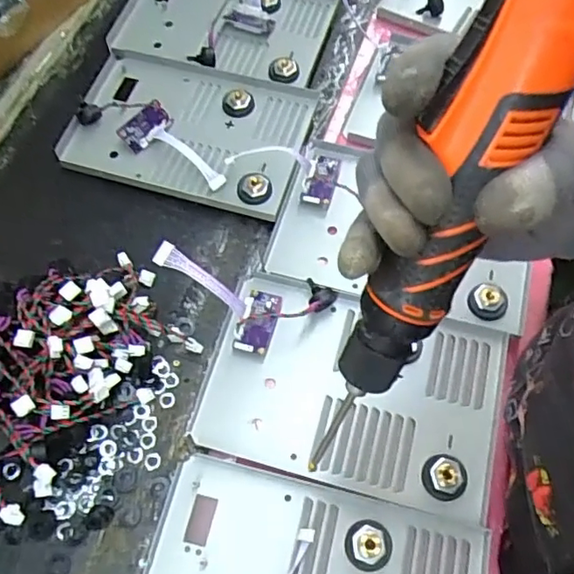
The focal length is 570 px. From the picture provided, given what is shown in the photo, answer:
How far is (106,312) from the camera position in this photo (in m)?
0.490

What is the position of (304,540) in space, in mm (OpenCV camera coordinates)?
(14, 207, 467)

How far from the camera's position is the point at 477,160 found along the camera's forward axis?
0.220 m

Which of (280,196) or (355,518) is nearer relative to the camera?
(355,518)

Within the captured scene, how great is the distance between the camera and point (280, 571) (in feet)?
1.542

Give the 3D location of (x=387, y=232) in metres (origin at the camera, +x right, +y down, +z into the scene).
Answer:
(0.041, -0.022, 0.231)

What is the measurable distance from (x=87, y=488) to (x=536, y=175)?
44.2cm

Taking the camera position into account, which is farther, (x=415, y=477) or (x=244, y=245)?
(x=244, y=245)

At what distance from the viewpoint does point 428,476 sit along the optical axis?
19.60 inches

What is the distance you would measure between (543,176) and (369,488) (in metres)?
0.358

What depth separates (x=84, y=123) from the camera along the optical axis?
0.636 m

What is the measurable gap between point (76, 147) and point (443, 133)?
501 millimetres

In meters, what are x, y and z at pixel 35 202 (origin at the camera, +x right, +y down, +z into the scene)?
(-0.267, -0.090, 0.603)

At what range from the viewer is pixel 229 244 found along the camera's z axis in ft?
1.997

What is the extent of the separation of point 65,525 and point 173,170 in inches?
14.32

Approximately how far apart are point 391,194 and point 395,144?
0.020 m

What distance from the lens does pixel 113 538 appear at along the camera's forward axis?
48.1 centimetres

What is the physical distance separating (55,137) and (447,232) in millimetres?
541

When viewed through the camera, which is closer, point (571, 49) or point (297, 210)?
point (571, 49)

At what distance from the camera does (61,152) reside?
623mm

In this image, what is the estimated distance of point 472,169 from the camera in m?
0.222

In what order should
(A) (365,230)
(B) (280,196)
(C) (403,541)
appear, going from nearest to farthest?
(A) (365,230) < (C) (403,541) < (B) (280,196)

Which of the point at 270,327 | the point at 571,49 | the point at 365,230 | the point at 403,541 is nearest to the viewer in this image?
the point at 571,49
